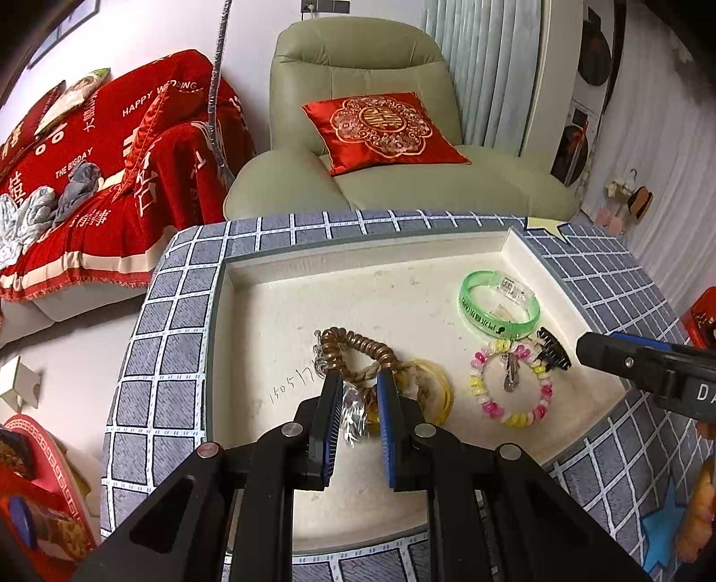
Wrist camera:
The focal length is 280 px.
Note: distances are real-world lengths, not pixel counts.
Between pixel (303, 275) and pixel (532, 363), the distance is 204 mm.
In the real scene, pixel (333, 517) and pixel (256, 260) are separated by 196 mm, point to point.
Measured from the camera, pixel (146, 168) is 455 mm away.
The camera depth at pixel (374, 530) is 115 mm.
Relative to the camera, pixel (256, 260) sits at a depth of 216 mm.
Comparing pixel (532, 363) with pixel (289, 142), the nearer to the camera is pixel (532, 363).
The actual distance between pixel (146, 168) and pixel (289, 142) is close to 526 mm.
